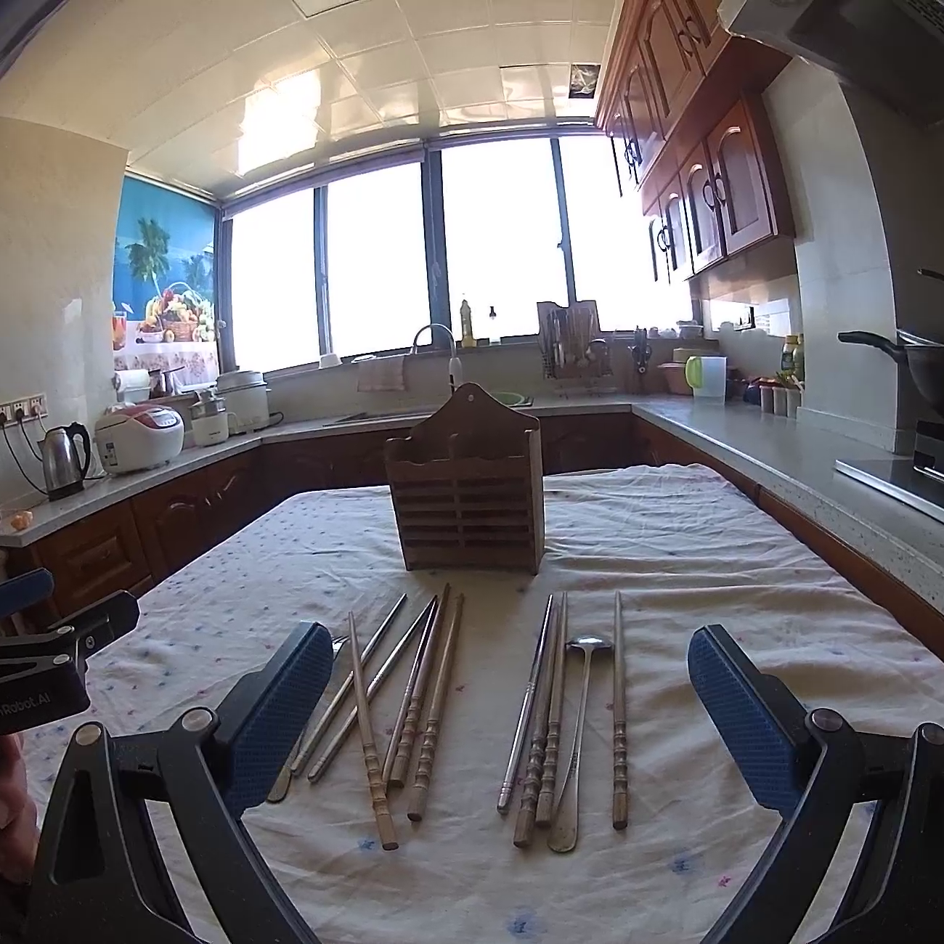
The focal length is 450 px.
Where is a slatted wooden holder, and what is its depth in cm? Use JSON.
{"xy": [463, 476], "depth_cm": 42.1}
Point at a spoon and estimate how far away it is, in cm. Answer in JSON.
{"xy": [564, 833], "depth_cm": 16.1}
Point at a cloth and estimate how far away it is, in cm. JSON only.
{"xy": [693, 555], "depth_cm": 42.9}
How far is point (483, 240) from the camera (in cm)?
201.1
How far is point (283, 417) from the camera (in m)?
2.12
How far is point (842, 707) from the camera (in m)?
0.19
